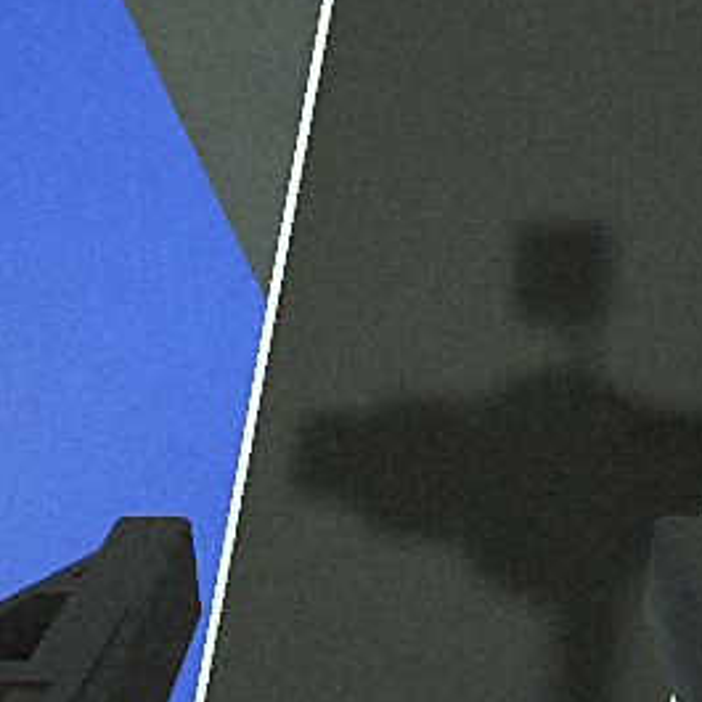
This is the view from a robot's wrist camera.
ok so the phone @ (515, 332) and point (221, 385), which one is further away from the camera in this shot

point (221, 385)

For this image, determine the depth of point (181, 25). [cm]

13.1 cm

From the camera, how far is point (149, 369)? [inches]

5.4 in

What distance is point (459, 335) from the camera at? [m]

0.115 m

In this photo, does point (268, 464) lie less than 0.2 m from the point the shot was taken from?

yes

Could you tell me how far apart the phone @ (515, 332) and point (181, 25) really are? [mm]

73 mm

